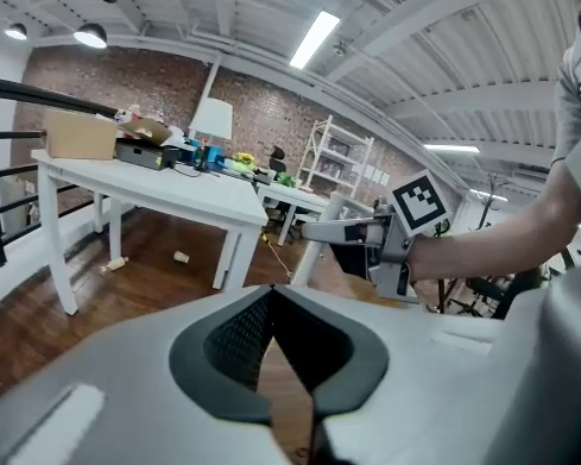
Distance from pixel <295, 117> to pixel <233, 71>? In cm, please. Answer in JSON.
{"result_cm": 149}

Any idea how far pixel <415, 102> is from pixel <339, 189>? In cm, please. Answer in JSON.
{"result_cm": 235}

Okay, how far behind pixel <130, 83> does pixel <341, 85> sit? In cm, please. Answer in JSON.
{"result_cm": 115}

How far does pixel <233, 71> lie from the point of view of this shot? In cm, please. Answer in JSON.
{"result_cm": 236}

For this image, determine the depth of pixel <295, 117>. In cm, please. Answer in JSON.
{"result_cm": 305}

